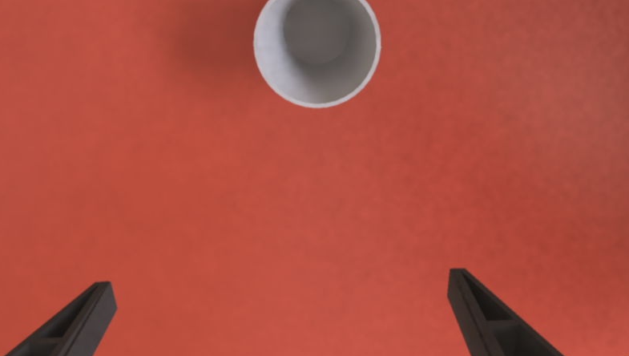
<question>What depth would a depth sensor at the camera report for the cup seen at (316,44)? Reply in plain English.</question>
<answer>Estimated at 0.414 m.</answer>
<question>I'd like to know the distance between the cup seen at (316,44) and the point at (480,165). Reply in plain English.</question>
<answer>It's about 0.190 m.</answer>
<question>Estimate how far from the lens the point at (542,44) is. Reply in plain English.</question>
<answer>Estimated at 0.419 m.</answer>
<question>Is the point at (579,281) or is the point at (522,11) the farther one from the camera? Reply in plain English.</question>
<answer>The point at (579,281) is more distant.</answer>
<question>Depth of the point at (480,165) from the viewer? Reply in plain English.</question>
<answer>Roughly 0.464 m from the viewpoint.</answer>
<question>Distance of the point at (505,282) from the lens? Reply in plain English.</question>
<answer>It's roughly 0.519 m from the lens.</answer>
